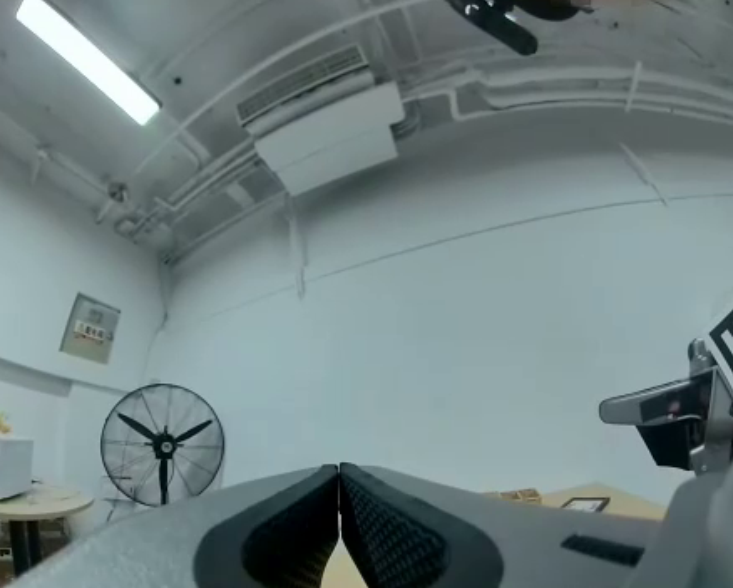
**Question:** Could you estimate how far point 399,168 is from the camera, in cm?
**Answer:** 194.4 centimetres

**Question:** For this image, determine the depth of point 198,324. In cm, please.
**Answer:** 186.7 centimetres

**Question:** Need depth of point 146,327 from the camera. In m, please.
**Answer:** 1.895 metres

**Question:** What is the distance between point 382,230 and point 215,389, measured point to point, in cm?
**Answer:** 160.4 centimetres

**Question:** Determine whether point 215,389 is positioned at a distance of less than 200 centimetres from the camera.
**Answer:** Yes

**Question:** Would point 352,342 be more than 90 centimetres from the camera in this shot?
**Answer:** Yes

